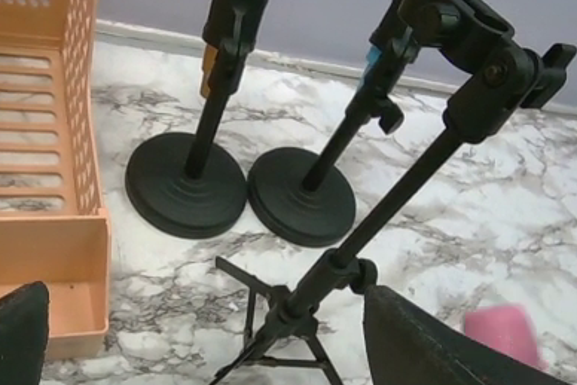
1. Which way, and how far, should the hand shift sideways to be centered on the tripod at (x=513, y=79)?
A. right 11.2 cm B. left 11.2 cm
A
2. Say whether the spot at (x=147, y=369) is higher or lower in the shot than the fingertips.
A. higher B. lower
B
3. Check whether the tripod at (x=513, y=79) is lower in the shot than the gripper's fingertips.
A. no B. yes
A
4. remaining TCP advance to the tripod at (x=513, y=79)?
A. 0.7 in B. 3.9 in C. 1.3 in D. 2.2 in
B
